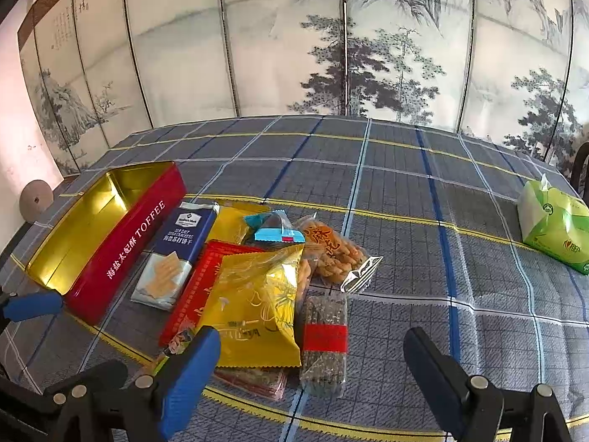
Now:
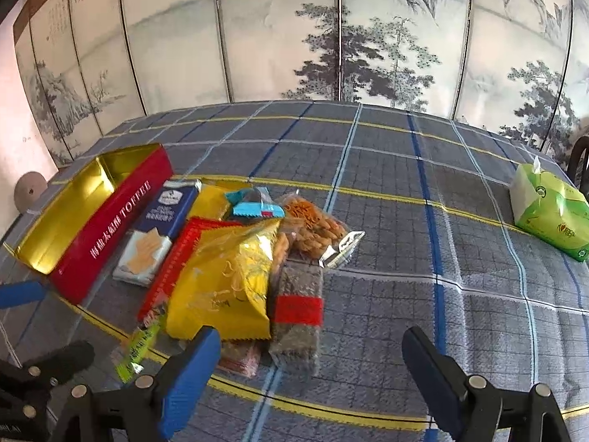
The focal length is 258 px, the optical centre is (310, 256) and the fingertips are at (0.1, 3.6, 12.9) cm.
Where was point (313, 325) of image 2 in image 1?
[340, 352]
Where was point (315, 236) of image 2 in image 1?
[335, 262]
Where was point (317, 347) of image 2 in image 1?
[344, 373]
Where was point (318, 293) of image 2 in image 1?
[343, 321]
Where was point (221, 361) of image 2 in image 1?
[251, 386]
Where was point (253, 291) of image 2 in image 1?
[282, 321]
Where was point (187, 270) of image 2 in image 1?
[212, 297]
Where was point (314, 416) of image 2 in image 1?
[340, 435]
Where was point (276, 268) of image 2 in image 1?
[300, 295]
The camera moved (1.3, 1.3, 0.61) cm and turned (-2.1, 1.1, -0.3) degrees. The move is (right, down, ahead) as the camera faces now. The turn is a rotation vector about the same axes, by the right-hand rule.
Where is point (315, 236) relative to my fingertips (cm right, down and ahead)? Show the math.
In image 1: (335, 262)
Lens distortion: small
Without the rotation = (335, 262) rotated by (2.1, -1.1, 0.3) degrees = (330, 253)
Parallax in y = 253 - 236 = 17 px
Pixels from centre = 253 - 256 = -3 px
Depth = (focal length * move down - pixels from centre * move ahead) / parallax = (258 * 1.3 - (-3) * 0.61) / 17 = (335.4 - (-1.83)) / 17 = 337.23 / 17 = 19.8 cm
Right of the camera = (x - centre x) * depth / focal length = (315 - 310) * 19.8 / 258 = 0.4 cm
Down from the camera = (y - centre y) * depth / focal length = (236 - 256) * 19.8 / 258 = -1.5 cm
Offset = (right, down, depth) - fingertips = (0.4, -1.5, 19.8) - (0.1, 3.6, 12.9) = (0.3, -5.1, 6.9) cm
Would closing now pinch that exact spot? no
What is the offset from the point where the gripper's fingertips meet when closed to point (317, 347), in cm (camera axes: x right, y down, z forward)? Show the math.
In image 1: (344, 373)
Lens distortion: too large to triangulate
Depth ≈ 13.1 cm
Right of the camera ≈ 0.4 cm
Down from the camera ≈ 4.8 cm
Offset = (right, down, depth) - fingertips = (0.4, 4.8, 13.1) - (0.1, 3.6, 12.9) = (0.3, 1.2, 0.2) cm
Would closing now pinch that exact spot? maybe
